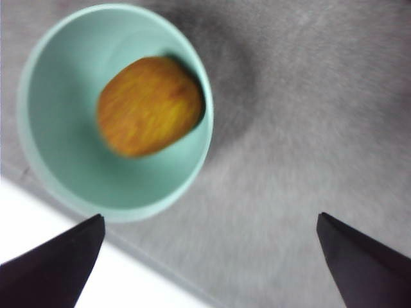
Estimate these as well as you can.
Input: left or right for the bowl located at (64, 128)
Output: left
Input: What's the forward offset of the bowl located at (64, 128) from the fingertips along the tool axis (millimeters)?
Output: 87 mm
